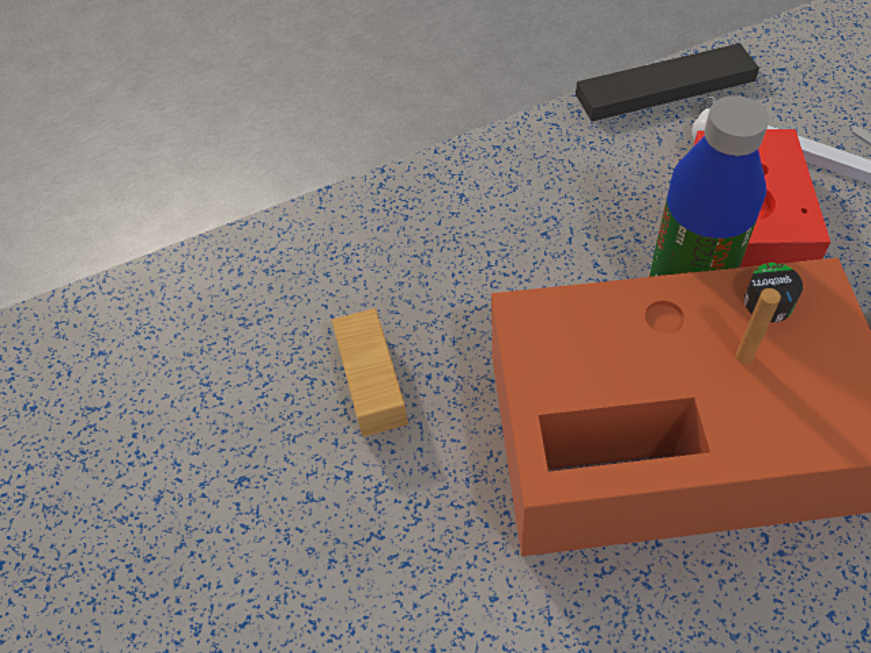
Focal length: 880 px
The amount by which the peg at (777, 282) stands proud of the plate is 0.019 m.
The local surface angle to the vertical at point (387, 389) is 90°.
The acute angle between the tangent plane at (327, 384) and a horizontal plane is 0°.
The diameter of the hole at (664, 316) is 0.022 m.
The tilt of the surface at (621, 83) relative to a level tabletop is 0°.
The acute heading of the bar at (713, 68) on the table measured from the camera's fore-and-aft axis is 78°.
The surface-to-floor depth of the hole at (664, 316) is 0.004 m.
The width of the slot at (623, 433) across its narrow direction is 0.032 m.
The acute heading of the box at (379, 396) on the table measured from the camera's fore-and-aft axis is 11°.
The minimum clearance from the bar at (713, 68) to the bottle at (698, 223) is 0.152 m.
